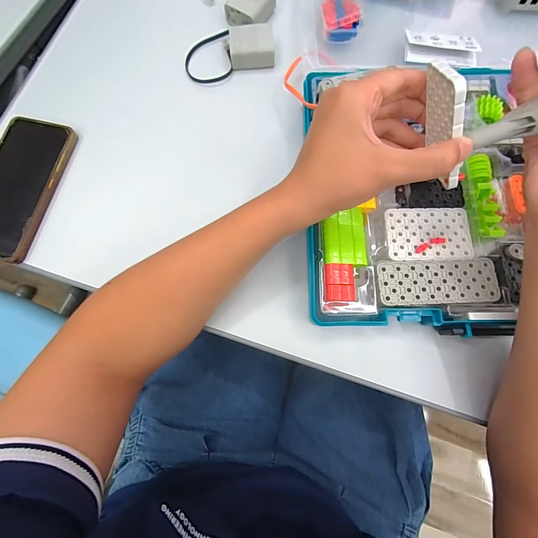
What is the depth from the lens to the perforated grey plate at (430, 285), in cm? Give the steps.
Edge pixels: (376, 285), (498, 281)
Actual size parallel to the image plane ≈ 10.5 cm
Apparent size = sqrt((498 - 376)^2 + (285 - 281)^2) = 122 px
Focal length ≈ 300 px
Distance = focal length * actual size / apparent size = 300 * 10.5 / 122 = 25.8 cm
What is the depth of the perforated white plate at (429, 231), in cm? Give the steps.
Edge pixels: (385, 234), (470, 234)
Actual size parallel to the image plane ≈ 7.8 cm
Apparent size = 470 - 385 = 85 px
Distance = focal length * actual size / apparent size = 300 * 7.8 / 85 = 27.5 cm
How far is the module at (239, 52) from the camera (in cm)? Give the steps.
Edge pixels: (184, 66), (274, 41)
Actual size parallel to the image plane ≈ 11.0 cm
Apparent size = sqrt((274 - 184)^2 + (66 - 41)^2) = 93 px
Distance = focal length * actual size / apparent size = 300 * 11.0 / 93 = 35.5 cm
